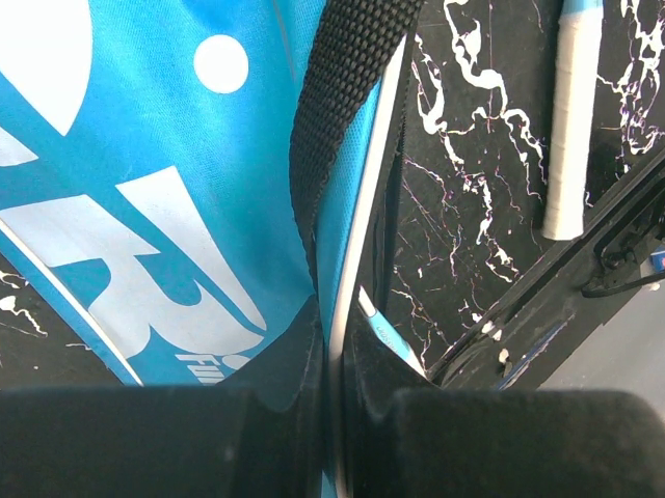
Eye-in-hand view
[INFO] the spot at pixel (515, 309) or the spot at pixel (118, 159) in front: the spot at pixel (118, 159)
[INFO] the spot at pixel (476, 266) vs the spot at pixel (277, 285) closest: the spot at pixel (277, 285)
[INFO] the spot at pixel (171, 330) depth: 9.6 inches
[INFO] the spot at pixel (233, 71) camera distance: 7.8 inches
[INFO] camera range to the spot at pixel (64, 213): 7.9 inches
